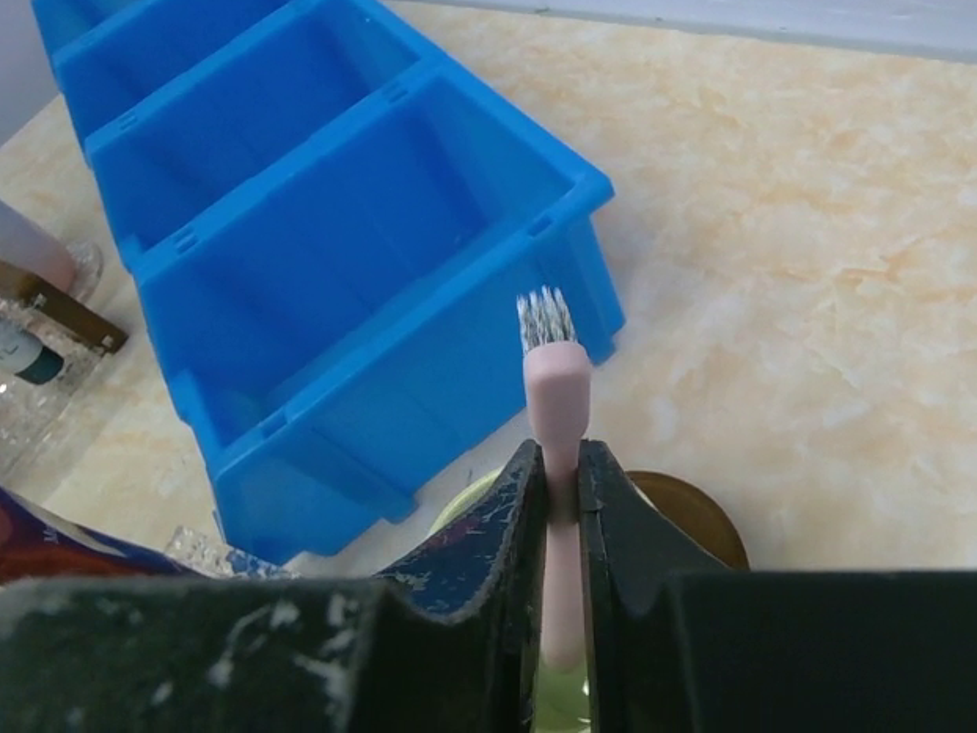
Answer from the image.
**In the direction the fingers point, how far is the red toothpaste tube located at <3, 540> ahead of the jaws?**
0.9 centimetres.

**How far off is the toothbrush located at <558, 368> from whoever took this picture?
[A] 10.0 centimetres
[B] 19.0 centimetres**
A

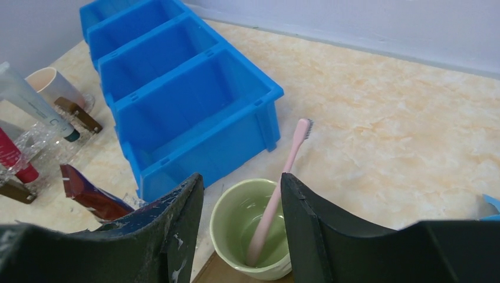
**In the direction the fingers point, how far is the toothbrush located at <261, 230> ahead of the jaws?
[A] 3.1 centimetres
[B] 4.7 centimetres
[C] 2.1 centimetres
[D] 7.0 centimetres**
C

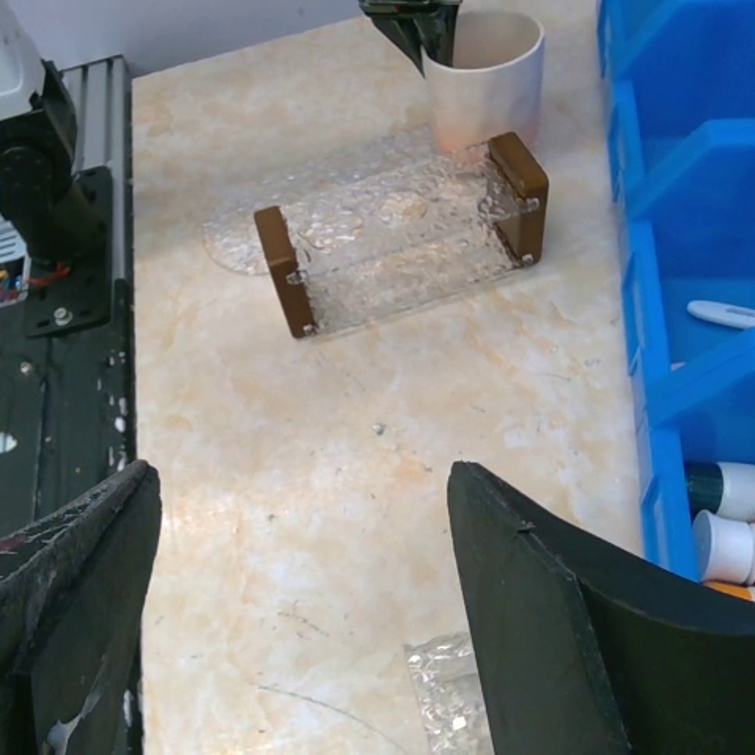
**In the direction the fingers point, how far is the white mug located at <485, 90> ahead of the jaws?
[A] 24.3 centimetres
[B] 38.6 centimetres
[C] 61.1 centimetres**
B

